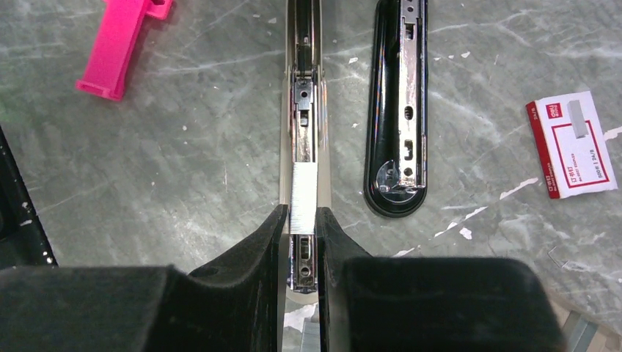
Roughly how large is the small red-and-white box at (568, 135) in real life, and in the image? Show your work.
True size ≈ 6.7 cm
Edges: (558, 96), (584, 193)
Size in pixels = sqrt((584 - 558)^2 + (193 - 96)^2) = 100 px
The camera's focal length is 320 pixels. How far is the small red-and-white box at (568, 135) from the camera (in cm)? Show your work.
Distance from the camera = focal length * true size / size in pixels = 320 * 6.7 / 100 = 21.4 cm
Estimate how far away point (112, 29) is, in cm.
22.0
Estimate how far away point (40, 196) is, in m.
0.221
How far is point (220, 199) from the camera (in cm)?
21.9
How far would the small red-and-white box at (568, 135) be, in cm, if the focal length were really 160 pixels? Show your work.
Distance from the camera = focal length * true size / size in pixels = 160 * 6.7 / 100 = 10.7 cm
